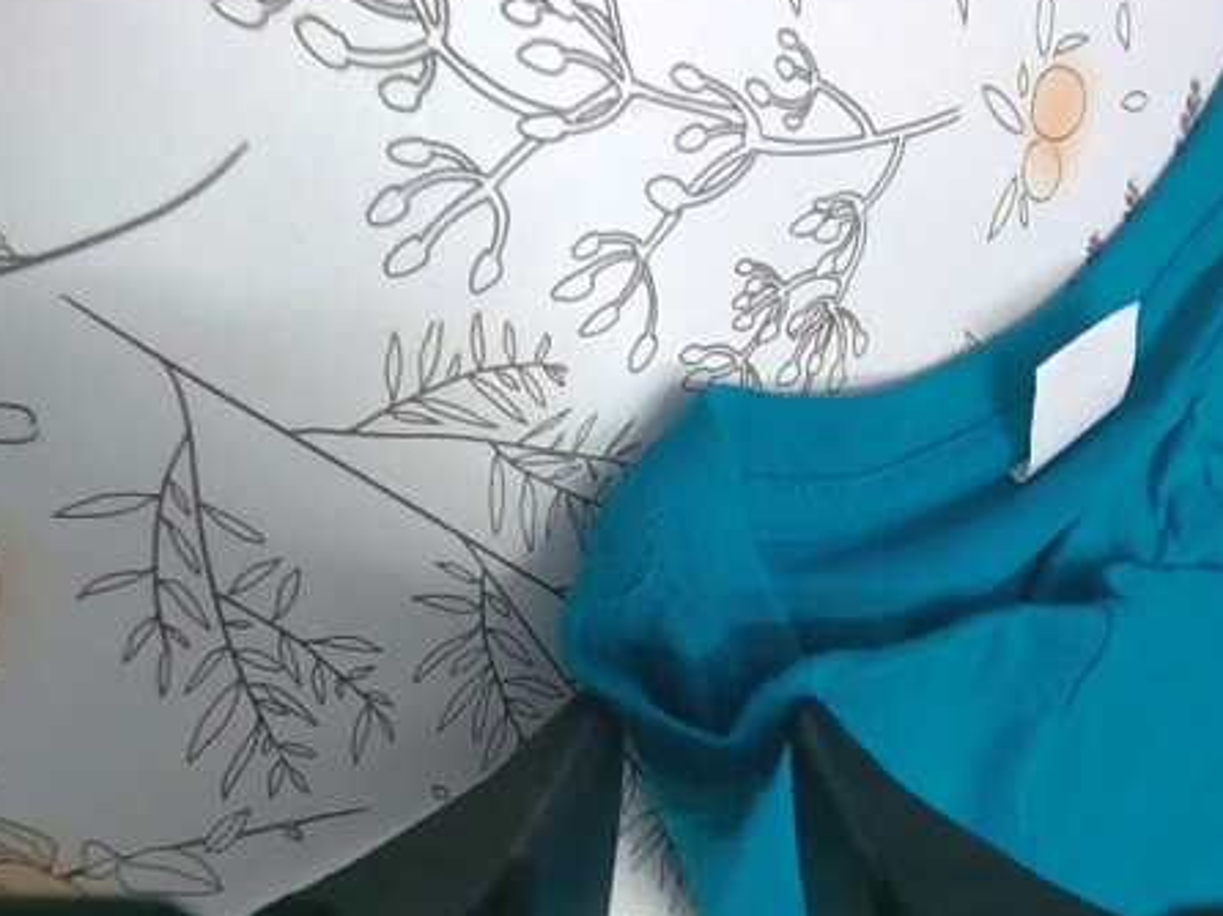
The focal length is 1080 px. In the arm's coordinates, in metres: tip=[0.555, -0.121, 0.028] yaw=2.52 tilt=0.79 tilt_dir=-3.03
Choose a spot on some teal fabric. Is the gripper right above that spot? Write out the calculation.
Teal fabric: pixel (1153, 662)
Going straight down, the gripper lands at: (698, 713)
Error right in the picture ≈ 0.112 m
Error up in the picture ≈ -0.024 m (measured parallel to the ground, though from here the point appears above the landing spot)
Picture right, in the arm's axes = (cos(yaw), sin(yaw)) = (cos(2.52), sin(2.52)) = (-0.813, 0.582)
Picture up, in the arm's axes = (-sin(yaw), cos(yaw)) = (-0.582, -0.813)
Move = error right × picture right + error up × picture up = 0.112 × (-0.813, 0.582) + (-0.024) × (-0.582, -0.813) = (-0.077, 0.085) m
Target = tip + move = (0.555, -0.121) + (-0.077, 0.085) = (0.478, -0.036) m
Distance to move = √((-0.077)² + 0.085²) = 0.115 m
Lined up (within 0.02 m)? 0.115 ≥ 0.02, so no
